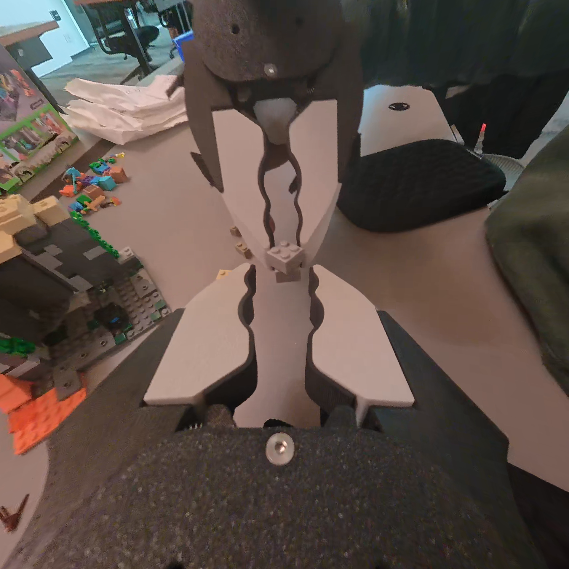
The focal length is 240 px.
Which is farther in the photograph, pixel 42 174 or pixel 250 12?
pixel 42 174

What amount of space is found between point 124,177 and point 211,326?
39.5cm

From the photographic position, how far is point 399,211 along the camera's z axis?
24.3cm

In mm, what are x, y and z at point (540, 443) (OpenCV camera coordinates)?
(153, 95, 142)

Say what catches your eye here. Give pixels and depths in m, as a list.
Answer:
- black chair [415, 184]: 0.261 m
- set box [28, 132]: 0.393 m

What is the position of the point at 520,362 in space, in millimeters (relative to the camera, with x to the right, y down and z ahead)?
(166, 55, 168)

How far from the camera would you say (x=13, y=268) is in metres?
0.19

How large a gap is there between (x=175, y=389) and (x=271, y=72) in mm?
148

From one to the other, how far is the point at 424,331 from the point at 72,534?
208mm

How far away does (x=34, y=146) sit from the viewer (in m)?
0.40

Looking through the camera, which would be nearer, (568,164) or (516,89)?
(568,164)

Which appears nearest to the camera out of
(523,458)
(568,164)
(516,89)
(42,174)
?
(523,458)

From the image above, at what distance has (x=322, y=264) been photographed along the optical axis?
237mm

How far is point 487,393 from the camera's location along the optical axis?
0.16 m

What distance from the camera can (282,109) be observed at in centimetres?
14.5

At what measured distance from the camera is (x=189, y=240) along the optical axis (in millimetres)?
275

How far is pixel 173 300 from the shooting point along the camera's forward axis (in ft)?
0.75

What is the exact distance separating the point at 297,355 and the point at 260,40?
0.19 meters
